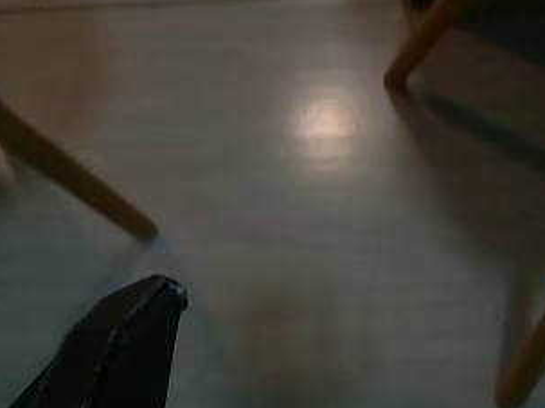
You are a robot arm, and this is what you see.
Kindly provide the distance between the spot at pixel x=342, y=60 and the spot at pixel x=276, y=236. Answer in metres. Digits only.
0.220

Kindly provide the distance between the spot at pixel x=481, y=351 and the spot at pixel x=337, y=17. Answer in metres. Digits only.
0.406

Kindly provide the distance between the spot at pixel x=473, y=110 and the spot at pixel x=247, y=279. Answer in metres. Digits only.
0.290

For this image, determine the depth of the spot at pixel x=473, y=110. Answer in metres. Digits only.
0.740

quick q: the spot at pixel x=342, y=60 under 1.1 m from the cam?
Yes.

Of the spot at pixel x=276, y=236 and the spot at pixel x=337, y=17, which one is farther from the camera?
spot at pixel x=337, y=17

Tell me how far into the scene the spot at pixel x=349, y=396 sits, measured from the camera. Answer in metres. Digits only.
0.616

